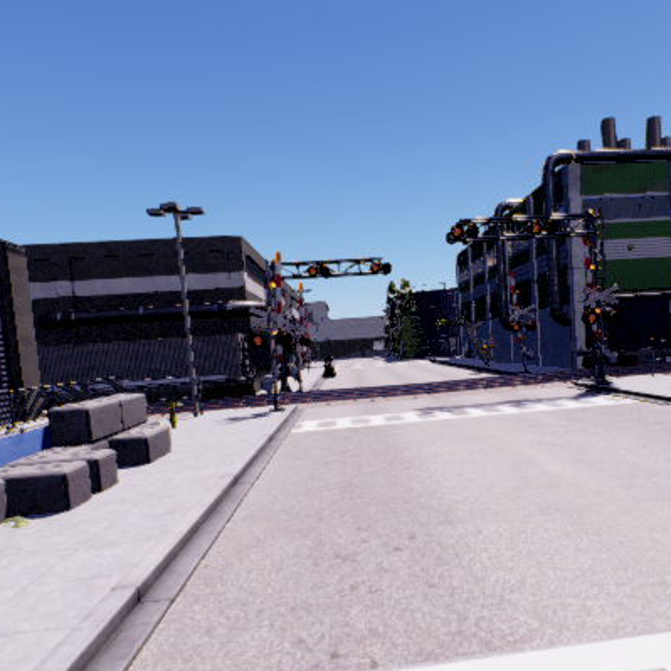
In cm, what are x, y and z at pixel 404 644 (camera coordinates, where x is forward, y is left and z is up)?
(532, -72, -324)

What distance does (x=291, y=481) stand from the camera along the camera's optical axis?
13.0 meters

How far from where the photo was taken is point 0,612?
6.83 metres

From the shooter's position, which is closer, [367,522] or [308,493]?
[367,522]

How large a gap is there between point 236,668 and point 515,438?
12.2 m

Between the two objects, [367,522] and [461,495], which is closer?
[367,522]

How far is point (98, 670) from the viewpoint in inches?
219

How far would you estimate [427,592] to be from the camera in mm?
6397

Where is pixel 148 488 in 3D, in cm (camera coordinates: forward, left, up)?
(1269, 413, -354)

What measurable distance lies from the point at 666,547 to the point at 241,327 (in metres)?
33.6

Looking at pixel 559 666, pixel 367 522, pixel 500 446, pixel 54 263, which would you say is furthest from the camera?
pixel 54 263

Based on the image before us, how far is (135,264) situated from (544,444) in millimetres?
32013

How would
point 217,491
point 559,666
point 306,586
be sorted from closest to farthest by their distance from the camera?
point 559,666 → point 306,586 → point 217,491

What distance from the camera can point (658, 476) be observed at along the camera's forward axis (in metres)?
10.1

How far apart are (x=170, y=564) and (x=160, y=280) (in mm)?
32675

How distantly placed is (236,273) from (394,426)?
21.7 metres

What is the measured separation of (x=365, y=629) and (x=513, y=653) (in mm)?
1656

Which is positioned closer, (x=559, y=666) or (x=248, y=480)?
(x=559, y=666)

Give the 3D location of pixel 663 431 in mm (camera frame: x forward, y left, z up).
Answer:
(14469, -9675, -2838)

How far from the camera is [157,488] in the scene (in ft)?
41.3

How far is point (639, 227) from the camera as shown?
3791 centimetres

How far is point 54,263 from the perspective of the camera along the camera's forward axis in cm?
3888

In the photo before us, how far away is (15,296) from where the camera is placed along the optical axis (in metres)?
17.0
